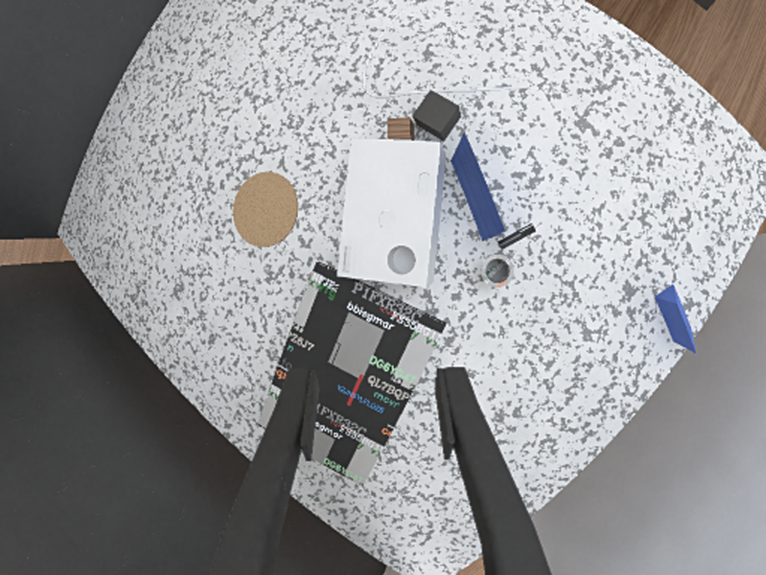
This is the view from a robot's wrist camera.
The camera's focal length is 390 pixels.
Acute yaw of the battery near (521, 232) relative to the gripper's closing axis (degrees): 29
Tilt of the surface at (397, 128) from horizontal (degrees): 0
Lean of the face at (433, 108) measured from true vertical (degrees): 90
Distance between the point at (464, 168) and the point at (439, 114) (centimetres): 7
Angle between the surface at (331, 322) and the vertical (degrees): 90
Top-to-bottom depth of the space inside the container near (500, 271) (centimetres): 4
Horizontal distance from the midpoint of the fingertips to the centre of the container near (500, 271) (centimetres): 6
